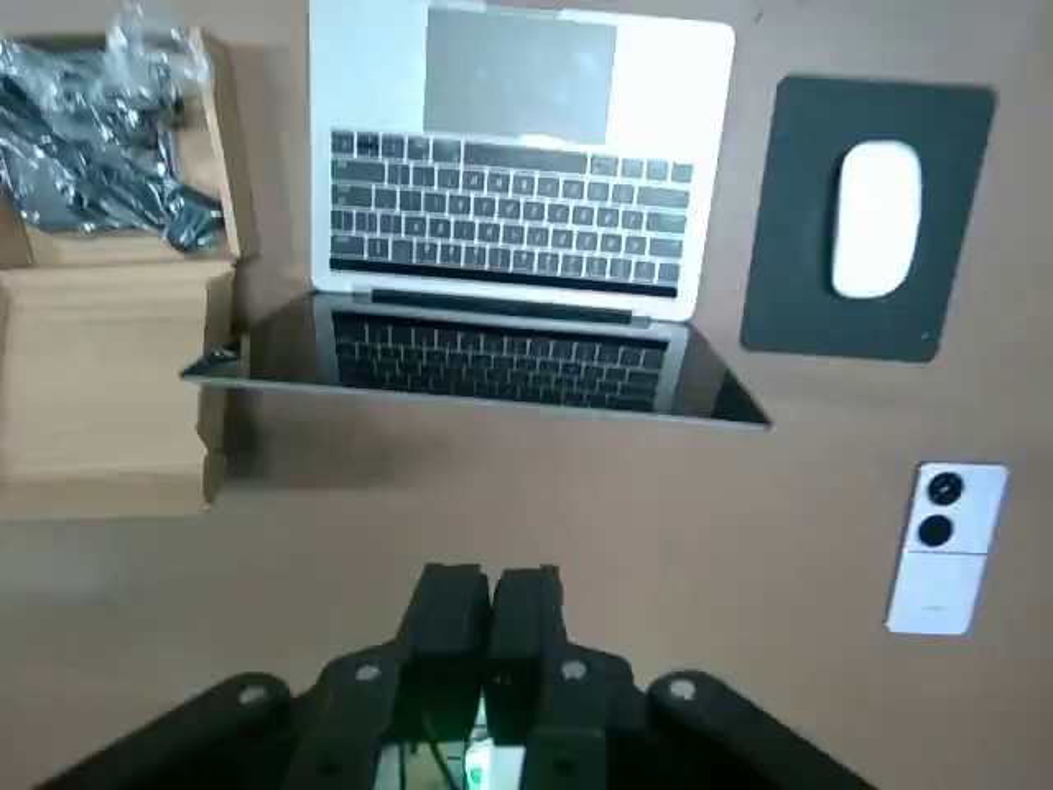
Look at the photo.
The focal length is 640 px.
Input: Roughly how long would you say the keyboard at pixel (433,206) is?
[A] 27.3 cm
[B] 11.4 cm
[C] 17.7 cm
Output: [A]
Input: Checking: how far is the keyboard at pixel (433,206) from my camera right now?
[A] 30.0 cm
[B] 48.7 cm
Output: [B]
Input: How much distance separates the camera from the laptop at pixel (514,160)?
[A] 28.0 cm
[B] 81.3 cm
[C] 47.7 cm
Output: [C]
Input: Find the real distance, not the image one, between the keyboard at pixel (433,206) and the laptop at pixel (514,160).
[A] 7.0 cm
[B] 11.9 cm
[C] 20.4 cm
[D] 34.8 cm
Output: [A]
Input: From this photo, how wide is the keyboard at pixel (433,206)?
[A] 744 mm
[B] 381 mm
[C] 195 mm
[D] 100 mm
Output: [D]
